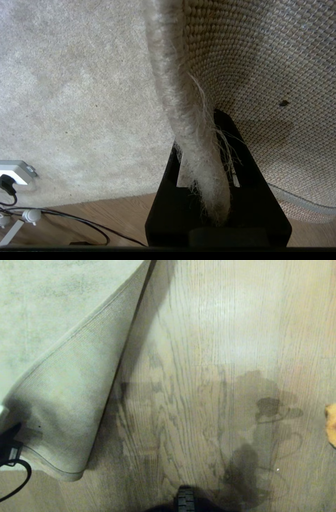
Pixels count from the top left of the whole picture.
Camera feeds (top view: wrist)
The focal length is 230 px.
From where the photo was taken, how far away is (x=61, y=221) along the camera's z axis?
82.9 cm

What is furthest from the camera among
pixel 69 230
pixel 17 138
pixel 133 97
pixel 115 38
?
pixel 69 230

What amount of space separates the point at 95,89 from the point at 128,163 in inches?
6.82

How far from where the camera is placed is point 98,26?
0.275 m

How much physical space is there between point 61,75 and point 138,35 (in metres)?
0.145

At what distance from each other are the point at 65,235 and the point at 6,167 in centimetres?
52.5

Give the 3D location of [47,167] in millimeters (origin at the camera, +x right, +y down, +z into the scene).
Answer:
(-283, 99, 554)

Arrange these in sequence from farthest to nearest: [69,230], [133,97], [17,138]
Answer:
[69,230] > [17,138] > [133,97]

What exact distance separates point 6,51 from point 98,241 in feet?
2.489

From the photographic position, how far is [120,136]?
40.6 centimetres

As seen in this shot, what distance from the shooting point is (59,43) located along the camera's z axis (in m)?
0.305

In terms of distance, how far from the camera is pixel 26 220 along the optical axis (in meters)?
0.783

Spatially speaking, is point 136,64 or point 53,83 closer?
point 136,64

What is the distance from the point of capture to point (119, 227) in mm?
732

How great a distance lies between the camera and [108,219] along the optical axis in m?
0.707

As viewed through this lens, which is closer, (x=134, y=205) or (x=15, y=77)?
(x=15, y=77)

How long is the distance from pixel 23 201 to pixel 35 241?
19.33 inches

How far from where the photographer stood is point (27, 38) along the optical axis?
312 millimetres

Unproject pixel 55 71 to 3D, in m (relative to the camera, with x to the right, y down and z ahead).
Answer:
(-0.161, -0.079, 0.340)

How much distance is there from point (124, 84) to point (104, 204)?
1.384 ft

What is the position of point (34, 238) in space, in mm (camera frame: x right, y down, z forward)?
(-616, 521, 1084)

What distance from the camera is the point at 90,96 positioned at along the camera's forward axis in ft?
1.173

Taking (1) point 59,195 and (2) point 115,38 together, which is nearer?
(2) point 115,38
